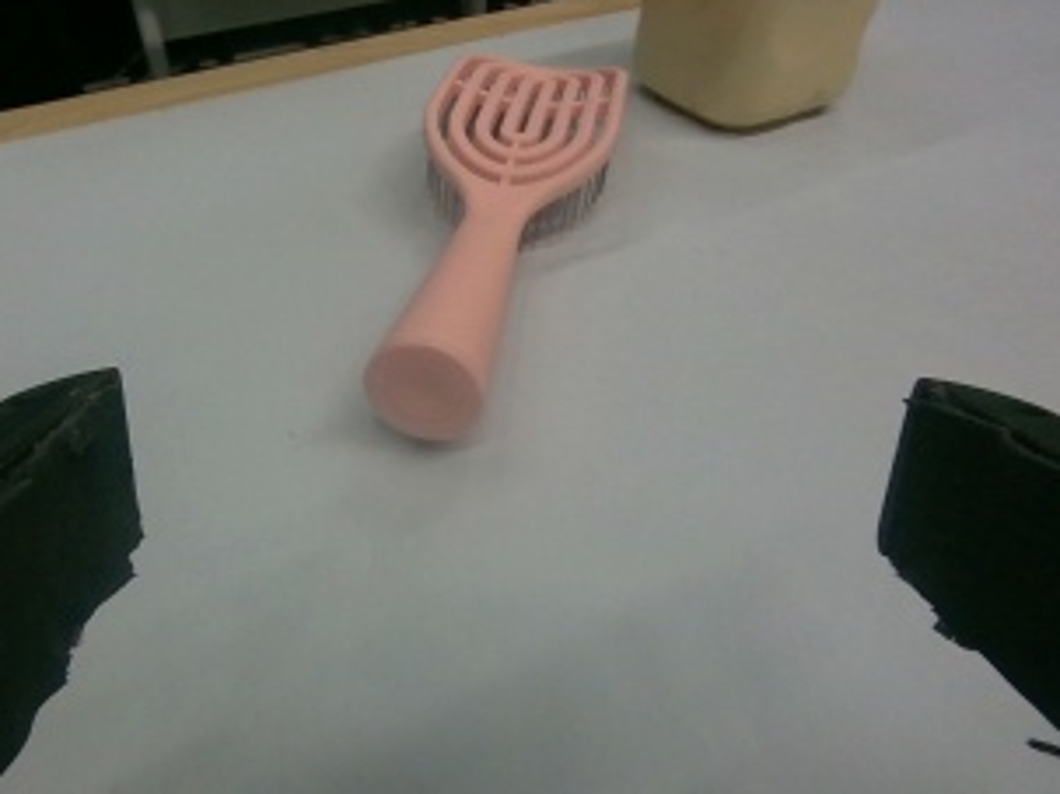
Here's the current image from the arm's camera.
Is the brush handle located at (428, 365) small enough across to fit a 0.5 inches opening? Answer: no
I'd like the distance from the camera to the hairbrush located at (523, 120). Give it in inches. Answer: 11.5 inches
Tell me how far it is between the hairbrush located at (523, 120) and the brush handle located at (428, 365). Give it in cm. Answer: 14.8 centimetres
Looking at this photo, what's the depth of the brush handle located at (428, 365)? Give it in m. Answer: 0.185 metres
